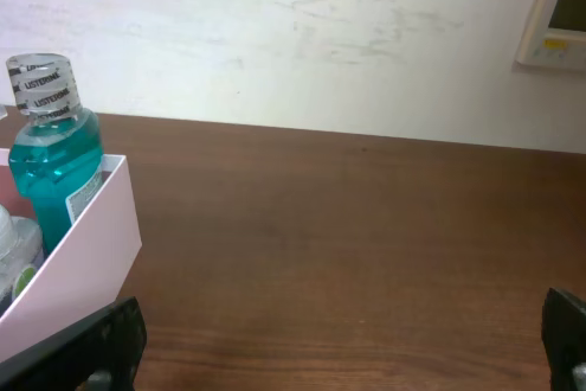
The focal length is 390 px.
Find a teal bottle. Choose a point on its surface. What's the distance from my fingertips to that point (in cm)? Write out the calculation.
Where the fingertips would meet: at (327, 317), depth ~ 9.5 cm
Teal bottle: at (56, 152), depth ~ 23.2 cm
Ahead = object depth - fingertip depth = 23.2 - 9.5 = 13.7 cm
Right of the fingertips ~ -16.6 cm
Down from the fingertips ~ -5.0 cm
Distance = sqrt(ahead**2 + right**2 + down**2) = sqrt(13.7**2 + (-16.6)**2 + (-5.0)**2) = 22.1 cm
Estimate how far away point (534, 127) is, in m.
0.633
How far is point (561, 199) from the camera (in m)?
0.518
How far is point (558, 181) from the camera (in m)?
0.564
